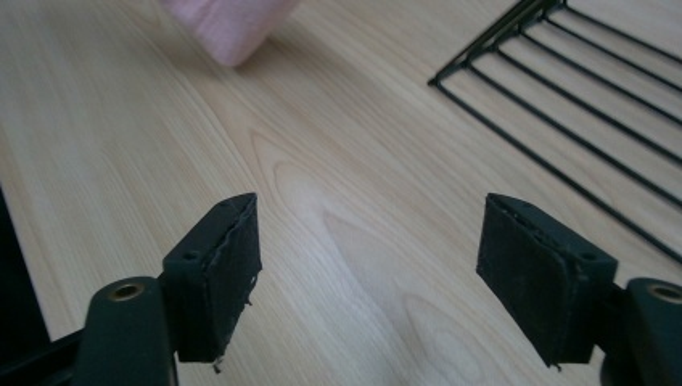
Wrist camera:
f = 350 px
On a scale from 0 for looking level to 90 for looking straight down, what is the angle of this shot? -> ~58 degrees.
